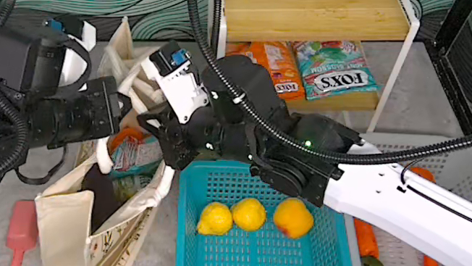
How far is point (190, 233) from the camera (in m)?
0.905
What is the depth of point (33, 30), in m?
0.501
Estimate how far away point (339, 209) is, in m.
0.519
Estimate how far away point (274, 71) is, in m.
0.934
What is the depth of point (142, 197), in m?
0.693
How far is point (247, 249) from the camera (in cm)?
91.6
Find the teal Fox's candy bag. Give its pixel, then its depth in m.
(329, 67), 0.930 m
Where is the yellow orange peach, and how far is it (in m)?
(293, 217), 0.903 m
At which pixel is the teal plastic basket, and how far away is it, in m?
(321, 265), 0.863 m
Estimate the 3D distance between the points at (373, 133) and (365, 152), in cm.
48.4
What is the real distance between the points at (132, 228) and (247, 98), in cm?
35.9
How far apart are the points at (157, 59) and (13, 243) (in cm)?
51.0
